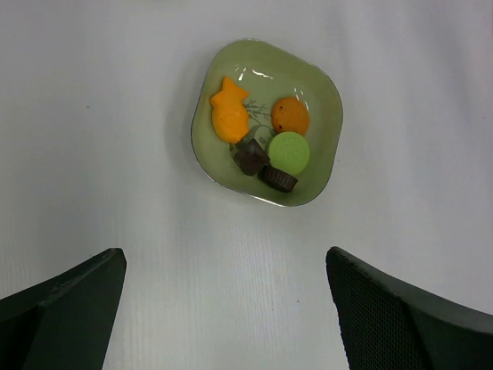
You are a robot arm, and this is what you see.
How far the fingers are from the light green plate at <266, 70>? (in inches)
Around 9.8 inches
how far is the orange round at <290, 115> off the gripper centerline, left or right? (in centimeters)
Right: 6.7 centimeters
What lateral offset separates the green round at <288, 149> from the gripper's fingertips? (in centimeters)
Right: 6.4 centimeters
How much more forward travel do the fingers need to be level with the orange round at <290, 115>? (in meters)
Around 0.216 meters
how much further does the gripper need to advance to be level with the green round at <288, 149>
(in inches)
Around 7.3 inches
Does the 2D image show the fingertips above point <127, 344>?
Yes
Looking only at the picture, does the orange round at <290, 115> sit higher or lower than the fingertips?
Higher
